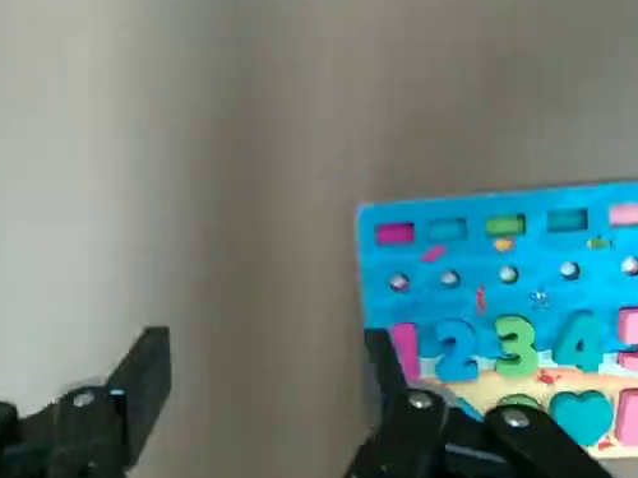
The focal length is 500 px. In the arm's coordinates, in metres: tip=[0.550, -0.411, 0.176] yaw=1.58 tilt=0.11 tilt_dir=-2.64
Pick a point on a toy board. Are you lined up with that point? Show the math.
Toy board: at (535, 320)
Where the gripper would land: (300, 252)
Error right in the picture ≈ 0.155 m
Error up in the picture ≈ -0.044 m
Picture right, in the arm's axes = (cos(yaw), sin(yaw)) = (cos(1.58), sin(1.58)) = (-0.009, 1.000)
Picture up, in the arm's axes = (-sin(yaw), cos(yaw)) = (-1.000, -0.009)
Move = error right × picture right + error up × picture up = 0.155 × (-0.009, 1.000) + (-0.044) × (-1.000, -0.009) = (0.043, 0.155) m
Target = tip + move = (0.550, -0.411) + (0.043, 0.155) = (0.593, -0.256) m
Length of the move = √(0.043² + 0.155²) = 0.161 m
Lined up (within 0.02 m)? 0.161 ≥ 0.02, so no
